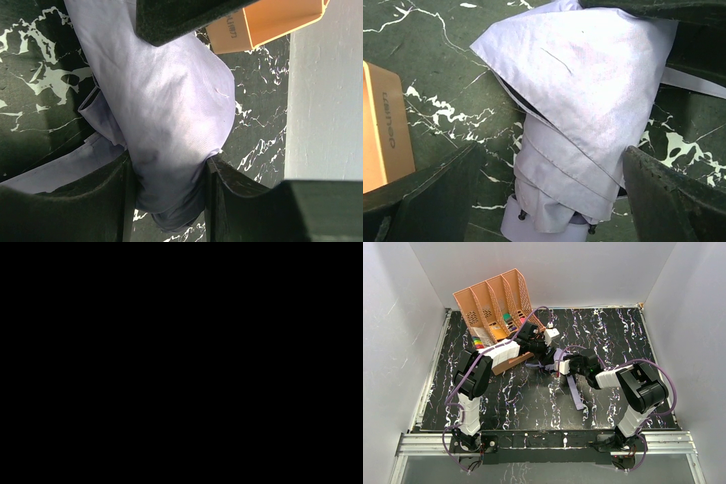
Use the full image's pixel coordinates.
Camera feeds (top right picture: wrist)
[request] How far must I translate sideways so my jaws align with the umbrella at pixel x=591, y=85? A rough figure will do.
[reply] right: 2 cm
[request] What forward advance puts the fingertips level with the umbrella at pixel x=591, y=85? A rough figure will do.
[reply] 2 cm
